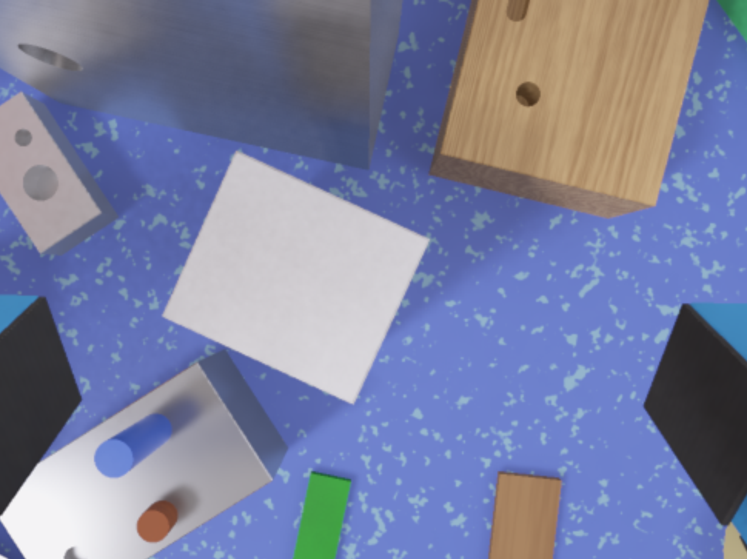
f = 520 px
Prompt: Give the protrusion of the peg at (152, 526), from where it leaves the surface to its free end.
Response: 1 centimetre

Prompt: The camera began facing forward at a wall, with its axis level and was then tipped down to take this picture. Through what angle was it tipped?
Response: 89 degrees

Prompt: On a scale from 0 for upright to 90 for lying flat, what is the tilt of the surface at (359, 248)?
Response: 90 degrees

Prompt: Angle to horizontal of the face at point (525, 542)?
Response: 0 degrees

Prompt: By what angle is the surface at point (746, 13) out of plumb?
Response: 0 degrees

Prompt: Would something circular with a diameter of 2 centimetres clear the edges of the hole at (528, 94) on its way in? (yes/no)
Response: No

